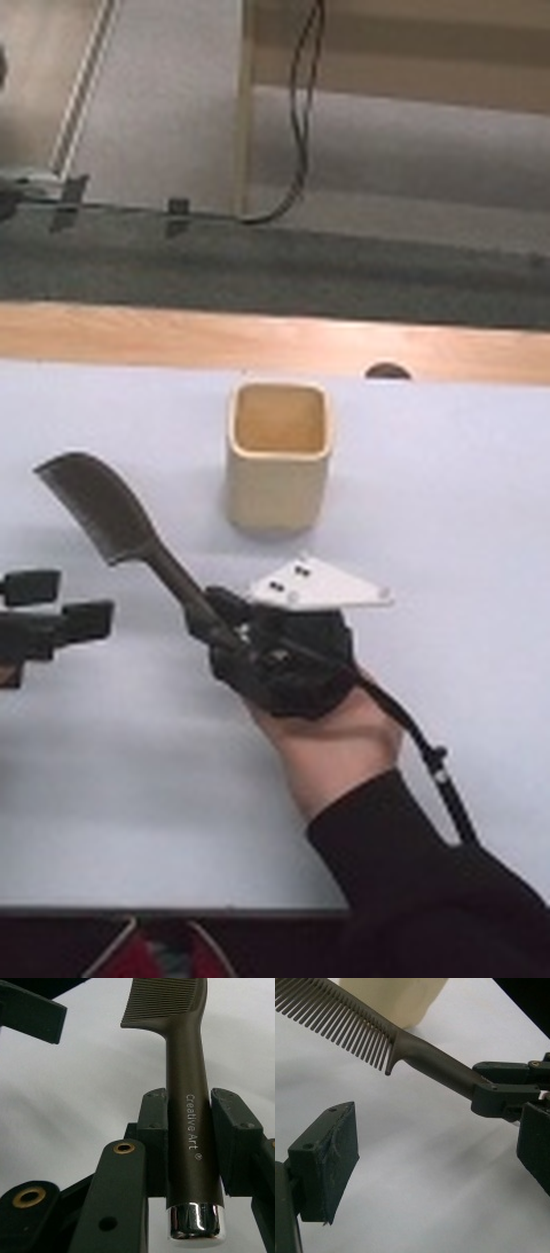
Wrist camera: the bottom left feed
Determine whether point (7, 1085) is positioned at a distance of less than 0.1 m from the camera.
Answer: no
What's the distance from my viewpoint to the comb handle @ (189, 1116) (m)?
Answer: 0.088 m.
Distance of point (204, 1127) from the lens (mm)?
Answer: Somewhere near 87 mm.
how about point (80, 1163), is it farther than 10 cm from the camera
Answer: yes
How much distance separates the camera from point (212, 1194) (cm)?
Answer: Close to 7.6 cm.
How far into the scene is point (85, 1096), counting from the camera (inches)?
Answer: Somewhere near 9.5 in.
